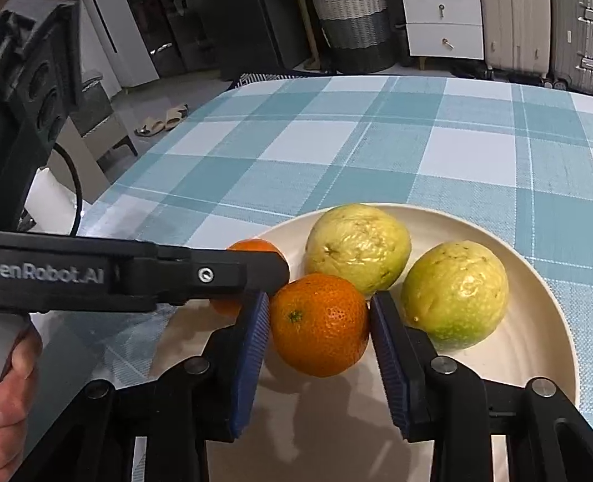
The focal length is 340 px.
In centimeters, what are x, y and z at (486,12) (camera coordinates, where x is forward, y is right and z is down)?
(97.3, 74.8, -90.4)

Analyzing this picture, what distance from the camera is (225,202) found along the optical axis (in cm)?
28.5

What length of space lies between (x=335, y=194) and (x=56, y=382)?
265 millimetres

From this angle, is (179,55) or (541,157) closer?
(541,157)

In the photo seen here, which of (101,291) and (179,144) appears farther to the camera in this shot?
(179,144)

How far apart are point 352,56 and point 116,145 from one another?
1.232 meters

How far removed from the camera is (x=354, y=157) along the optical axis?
27.8 centimetres

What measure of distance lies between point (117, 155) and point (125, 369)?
5.330ft

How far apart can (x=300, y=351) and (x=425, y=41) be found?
5.099ft

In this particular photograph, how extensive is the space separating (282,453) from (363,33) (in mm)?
1642

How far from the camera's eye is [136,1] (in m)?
1.891

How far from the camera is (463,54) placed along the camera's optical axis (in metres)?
1.184

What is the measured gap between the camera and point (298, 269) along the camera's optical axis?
0.664 feet

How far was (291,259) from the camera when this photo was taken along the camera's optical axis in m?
0.205

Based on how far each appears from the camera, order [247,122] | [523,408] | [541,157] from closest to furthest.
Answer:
[523,408] → [541,157] → [247,122]

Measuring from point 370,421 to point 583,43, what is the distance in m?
1.489

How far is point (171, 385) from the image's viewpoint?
7.2 centimetres

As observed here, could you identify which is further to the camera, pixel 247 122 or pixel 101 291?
pixel 247 122

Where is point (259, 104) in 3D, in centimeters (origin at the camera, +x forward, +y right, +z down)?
(41.5, -5.0, -17.6)

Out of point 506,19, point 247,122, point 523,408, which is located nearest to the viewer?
point 523,408

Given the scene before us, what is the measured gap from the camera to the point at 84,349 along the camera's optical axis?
0.214 metres

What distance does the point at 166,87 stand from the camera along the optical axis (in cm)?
238.6

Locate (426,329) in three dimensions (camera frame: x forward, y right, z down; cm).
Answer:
(12.5, 5.0, 3.6)
